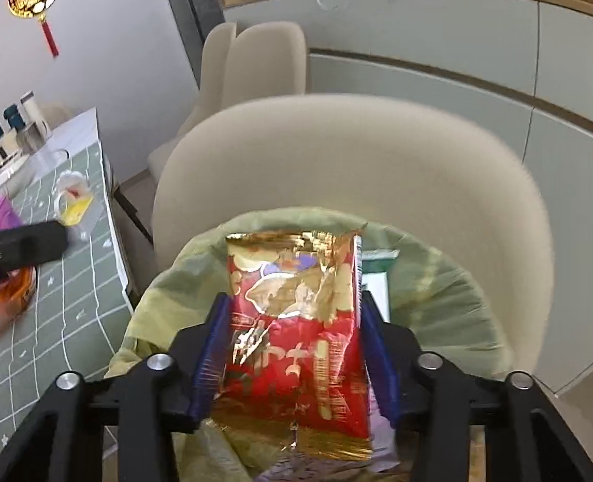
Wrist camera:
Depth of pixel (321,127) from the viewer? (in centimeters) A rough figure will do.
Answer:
Close to 23cm.
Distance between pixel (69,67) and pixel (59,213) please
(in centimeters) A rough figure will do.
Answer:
Estimated: 189cm.
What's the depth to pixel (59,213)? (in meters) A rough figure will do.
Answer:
Somewhere near 0.34m.
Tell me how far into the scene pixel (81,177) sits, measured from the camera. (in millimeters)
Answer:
I'd estimate 362mm.
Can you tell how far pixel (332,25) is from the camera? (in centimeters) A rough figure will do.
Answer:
It's 71cm away.
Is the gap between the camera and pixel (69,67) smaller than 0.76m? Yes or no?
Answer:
no
